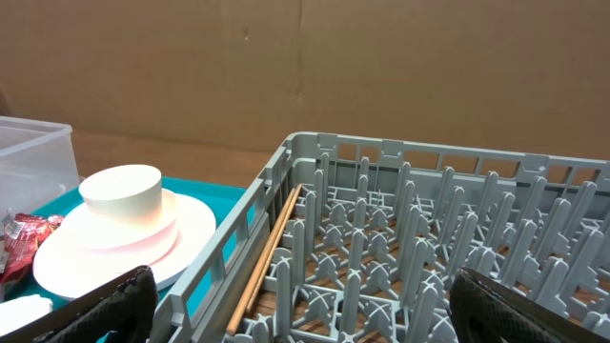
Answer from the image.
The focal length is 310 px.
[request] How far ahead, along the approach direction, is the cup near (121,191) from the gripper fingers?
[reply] It's 200 mm.
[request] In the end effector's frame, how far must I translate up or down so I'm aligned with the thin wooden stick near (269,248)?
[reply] The gripper should go 141 mm down.
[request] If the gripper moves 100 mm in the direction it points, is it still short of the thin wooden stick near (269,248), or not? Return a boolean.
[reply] true
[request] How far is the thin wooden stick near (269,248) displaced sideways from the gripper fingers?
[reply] Close to 36 mm to the left.
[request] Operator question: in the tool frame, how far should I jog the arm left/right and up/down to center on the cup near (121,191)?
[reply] You'd move 184 mm to the left and 77 mm down.
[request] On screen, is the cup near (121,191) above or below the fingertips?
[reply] The cup near (121,191) appears above the fingertips in the image.
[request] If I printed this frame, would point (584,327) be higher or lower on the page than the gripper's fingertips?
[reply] Point (584,327) is lower in the frame.
